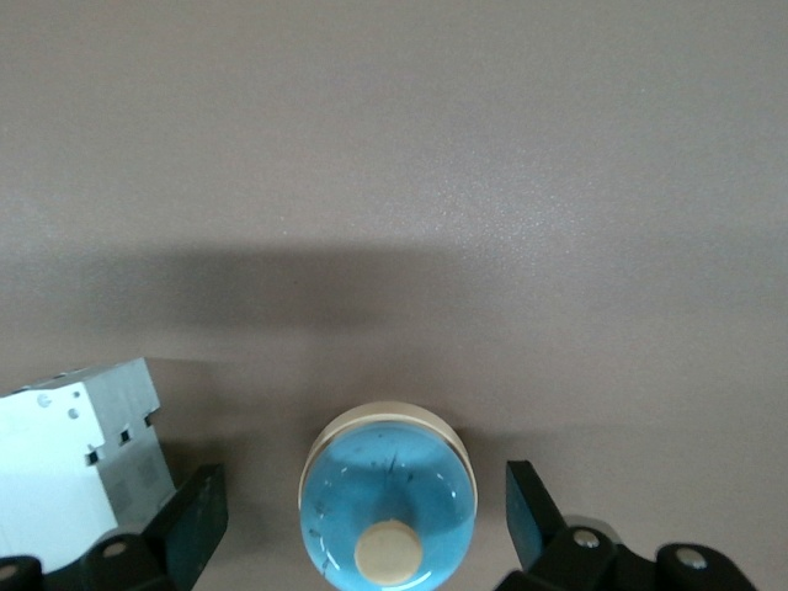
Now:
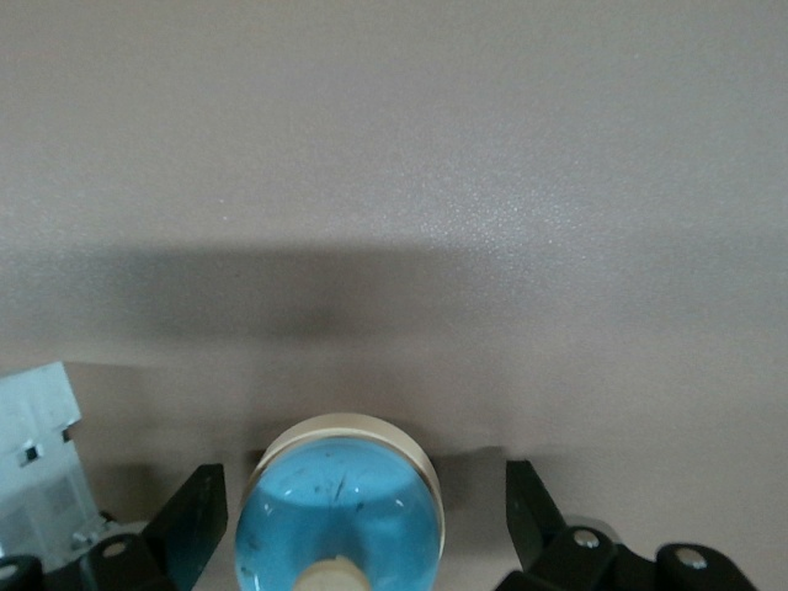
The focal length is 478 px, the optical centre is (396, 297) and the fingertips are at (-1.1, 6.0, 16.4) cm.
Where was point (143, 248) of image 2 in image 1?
[213, 258]
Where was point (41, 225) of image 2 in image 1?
[125, 240]
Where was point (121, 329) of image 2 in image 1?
[194, 328]
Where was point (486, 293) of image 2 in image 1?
[512, 297]
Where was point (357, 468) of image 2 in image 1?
[405, 447]
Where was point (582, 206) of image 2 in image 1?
[595, 221]
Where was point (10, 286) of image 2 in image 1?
[98, 292]
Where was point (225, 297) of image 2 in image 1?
[285, 301]
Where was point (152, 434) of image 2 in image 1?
[222, 419]
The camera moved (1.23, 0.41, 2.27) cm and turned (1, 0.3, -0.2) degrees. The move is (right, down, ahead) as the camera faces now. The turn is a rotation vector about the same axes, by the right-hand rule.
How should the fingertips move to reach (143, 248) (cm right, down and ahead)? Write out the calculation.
Match in image 1: (213, 258)
Lens distortion: small
Without the rotation = (213, 258) rotated by (-1, -0.3, 0.2) degrees = (210, 266)
Parallax in x = 210 − 143 = 67 px
Pixels from centre = 210 − 396 = -186 px
Depth = (focal length × move right − pixels from centre × move ahead) ÷ parallax = (478 × 1.23 − (-186) × 2.27) ÷ 67 = (587.94 − (-422.22)) ÷ 67 = 1010.16 ÷ 67 = 15.1 cm
Right of the camera = (x − centre x) × depth ÷ focal length = (143 − 396) × 15.1 ÷ 478 = -8.0 cm
Down from the camera = (y − centre y) × depth ÷ focal length = (248 − 297) × 15.1 ÷ 478 = -1.5 cm
From the fingertips = (right, down, depth) − fingertips = (-8.0, -1.5, 15.1) − (-1.1, 6.0, 16.4) = (-6.9, -7.5, -1.3) cm
Between the fingers? no
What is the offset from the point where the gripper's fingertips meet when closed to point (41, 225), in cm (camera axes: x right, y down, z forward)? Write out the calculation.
Match in image 1: (125, 240)
Lens distortion: small
Without the rotation = (125, 240) rotated by (-1, -0.3, 0.2) degrees = (122, 247)
Parallax in x = 122 − 41 = 81 px
Pixels from centre = 122 − 396 = -274 px
Depth = (focal length × move right − pixels from centre × move ahead) ÷ parallax = (478 × 1.23 − (-274) × 2.27) ÷ 81 = (587.94 − (-621.98)) ÷ 81 = 1209.92 ÷ 81 = 14.9 cm
Right of the camera = (x − centre x) × depth ÷ focal length = (41 − 396) × 14.9 ÷ 478 = -11.1 cm
Down from the camera = (y − centre y) × depth ÷ focal length = (225 − 297) × 14.9 ÷ 478 = -2.2 cm
From the fingertips = (right, down, depth) − fingertips = (-11.1, -2.2, 14.9) − (-1.1, 6.0, 16.4) = (-10.0, -8.2, -1.5) cm
Between the fingers? no
